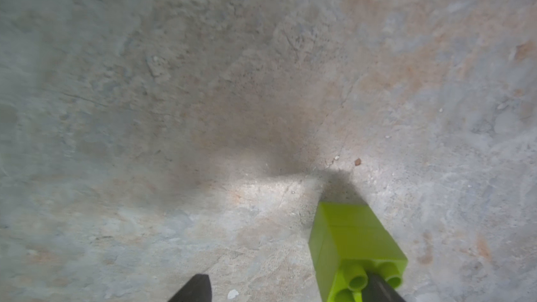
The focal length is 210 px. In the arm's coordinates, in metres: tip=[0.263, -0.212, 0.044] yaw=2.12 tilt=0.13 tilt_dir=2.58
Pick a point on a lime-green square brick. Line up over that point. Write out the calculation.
Lime-green square brick: at (352, 247)
Going straight down, the gripper lands at: (282, 231)
Gap right in the picture: about 0.027 m
Gap up in the picture: about 0.016 m (measured in the arm's xy plane; from this camera angle, the point appears below the landing spot)
Picture right, in the arm's axes = (cos(yaw), sin(yaw)) = (cos(2.12), sin(2.12)) = (-0.522, 0.853)
Picture up, in the arm's axes = (-sin(yaw), cos(yaw)) = (-0.853, -0.522)
Move = gap right * picture right + gap up * picture up = 0.027 * (-0.522, 0.853) + 0.016 * (-0.853, -0.522) = (-0.028, 0.015) m
Goal = tip + move = (0.263, -0.212) + (-0.028, 0.015) = (0.235, -0.197) m
Length of the move = sqrt((-0.028)^2 + 0.015^2) = 0.032 m
Lined up before the move (within 0.02 m)? 0.032 >= 0.02, so no
